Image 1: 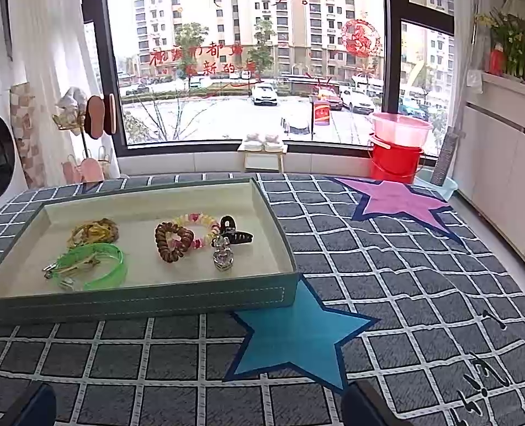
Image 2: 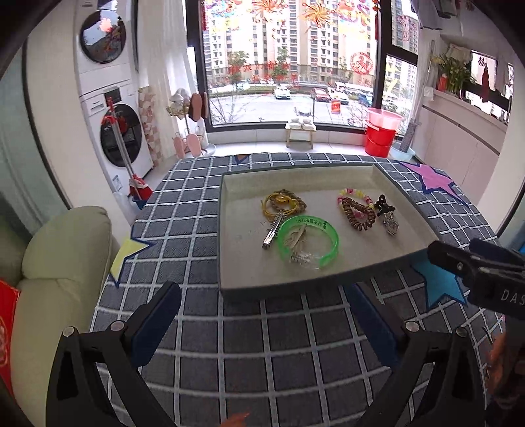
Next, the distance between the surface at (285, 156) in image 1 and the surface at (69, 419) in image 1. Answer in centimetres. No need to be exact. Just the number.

204

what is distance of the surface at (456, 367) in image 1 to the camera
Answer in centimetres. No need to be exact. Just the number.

22

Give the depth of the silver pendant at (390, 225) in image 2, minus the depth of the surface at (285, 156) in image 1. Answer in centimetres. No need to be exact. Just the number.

-187

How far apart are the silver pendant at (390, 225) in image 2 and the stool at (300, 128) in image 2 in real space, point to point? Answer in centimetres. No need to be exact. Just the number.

167

